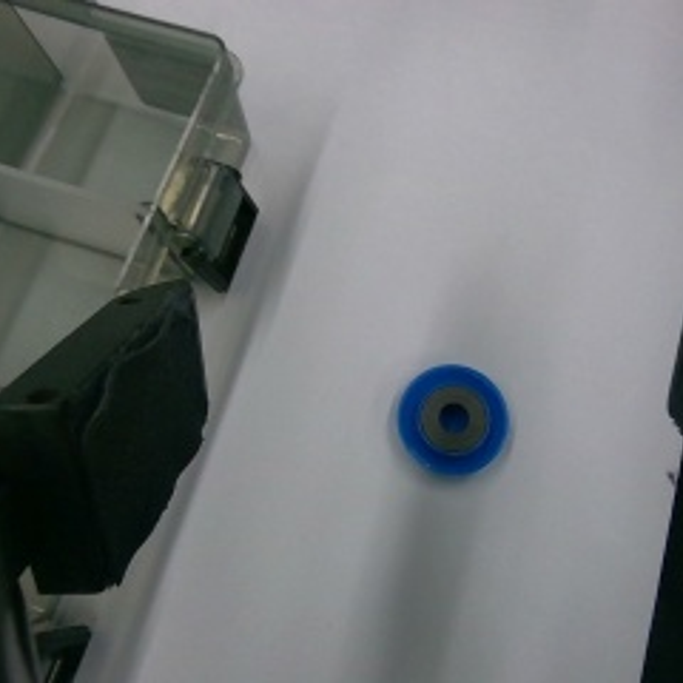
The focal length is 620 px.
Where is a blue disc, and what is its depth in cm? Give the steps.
Position in the image: (451, 405)
Edges: (399, 419), (507, 419)
Size in pixels = 507 - 399 = 108 px
Physical size ≈ 2.9 cm
Depth = focal length * physical size / size in pixels = 620 * 2.9 / 108 = 16.6 cm
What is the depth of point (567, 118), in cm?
19.8
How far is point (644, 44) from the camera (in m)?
0.207
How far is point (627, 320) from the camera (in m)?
0.180
